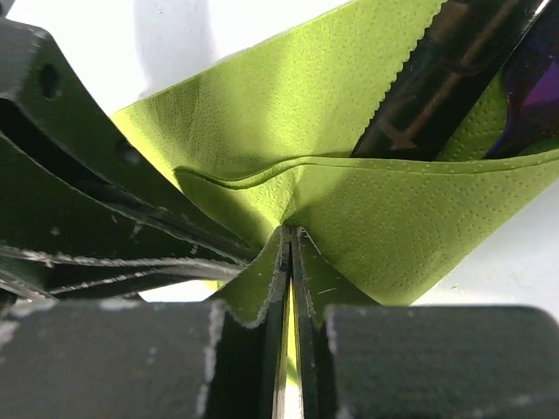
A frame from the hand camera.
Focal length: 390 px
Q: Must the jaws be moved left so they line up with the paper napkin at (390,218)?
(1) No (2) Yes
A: (1)
